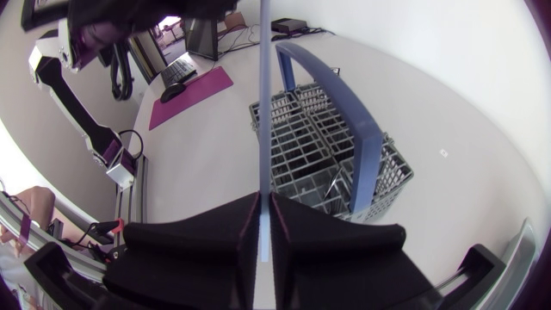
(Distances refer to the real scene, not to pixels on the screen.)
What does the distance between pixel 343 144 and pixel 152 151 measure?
52.9 cm

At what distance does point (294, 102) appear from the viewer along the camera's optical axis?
0.284 m

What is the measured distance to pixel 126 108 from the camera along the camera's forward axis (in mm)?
2033

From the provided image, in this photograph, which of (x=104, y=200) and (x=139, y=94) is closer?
(x=104, y=200)

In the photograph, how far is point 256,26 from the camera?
4.103 ft

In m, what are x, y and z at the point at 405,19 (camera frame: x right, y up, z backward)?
(0.445, 0.407, -0.416)

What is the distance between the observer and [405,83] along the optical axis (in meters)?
0.437

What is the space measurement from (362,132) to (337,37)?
857 millimetres

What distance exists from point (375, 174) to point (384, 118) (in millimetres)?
321

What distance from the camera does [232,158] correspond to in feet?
1.359

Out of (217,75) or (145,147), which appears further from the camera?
(217,75)

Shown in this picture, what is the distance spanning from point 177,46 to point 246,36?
392.3 cm

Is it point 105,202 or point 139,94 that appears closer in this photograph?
point 105,202

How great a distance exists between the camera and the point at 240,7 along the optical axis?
1.700 metres

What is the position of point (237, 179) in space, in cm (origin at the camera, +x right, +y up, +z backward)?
(-5.9, -6.6, -37.1)

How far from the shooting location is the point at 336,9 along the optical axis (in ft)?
2.227

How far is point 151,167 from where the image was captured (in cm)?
46.9
